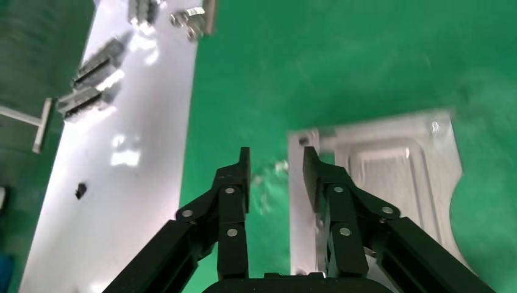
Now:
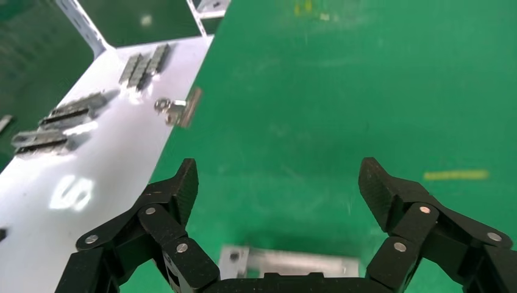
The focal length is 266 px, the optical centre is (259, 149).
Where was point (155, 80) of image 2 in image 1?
[163, 8]
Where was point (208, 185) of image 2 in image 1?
[253, 84]
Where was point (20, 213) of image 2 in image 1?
[89, 169]
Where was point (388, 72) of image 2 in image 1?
out of view
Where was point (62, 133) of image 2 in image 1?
[95, 89]
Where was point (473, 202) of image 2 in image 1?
out of view
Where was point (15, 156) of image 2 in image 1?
[65, 121]
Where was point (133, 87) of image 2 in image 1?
[144, 22]
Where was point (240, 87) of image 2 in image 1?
out of view
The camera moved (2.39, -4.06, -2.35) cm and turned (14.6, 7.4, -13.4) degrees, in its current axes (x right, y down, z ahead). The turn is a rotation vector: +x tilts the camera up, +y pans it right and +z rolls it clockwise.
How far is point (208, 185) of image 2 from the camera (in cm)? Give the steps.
Match in image 1: (253, 84)
Lens distortion: small
Without the rotation = (253, 84) rotated by (-14.6, -7.4, 13.4) degrees = (226, 149)
Shift in y = 149 - 185 = -36 px
Pixels from centre = 149 - 149 = 0 px
Depth = (focal length · move down - pixels from centre · move ahead) / shift = (266 · (-4.06) - 0 · (-2.35)) / (-36) = (-1079.96 - 0) / (-36) = -1079.96 / (-36) = 30.0 cm
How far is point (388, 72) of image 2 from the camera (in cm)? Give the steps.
Match in image 1: out of view, so can't triangulate
Depth ≈ 35.3 cm
